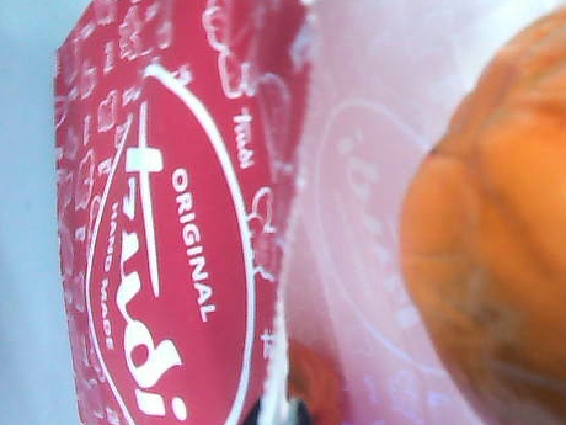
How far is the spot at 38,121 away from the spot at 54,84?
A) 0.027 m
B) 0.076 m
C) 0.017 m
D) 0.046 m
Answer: A
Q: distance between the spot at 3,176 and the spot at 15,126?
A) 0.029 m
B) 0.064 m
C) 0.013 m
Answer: A
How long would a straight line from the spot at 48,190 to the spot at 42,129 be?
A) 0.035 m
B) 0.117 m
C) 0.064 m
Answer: A
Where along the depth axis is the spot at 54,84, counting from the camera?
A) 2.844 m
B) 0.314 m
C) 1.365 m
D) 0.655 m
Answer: B
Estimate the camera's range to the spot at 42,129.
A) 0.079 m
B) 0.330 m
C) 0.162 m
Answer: B
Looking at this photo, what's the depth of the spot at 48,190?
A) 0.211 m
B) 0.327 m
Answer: B
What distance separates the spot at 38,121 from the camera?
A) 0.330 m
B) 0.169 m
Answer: A
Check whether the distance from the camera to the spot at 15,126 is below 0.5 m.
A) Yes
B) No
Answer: A
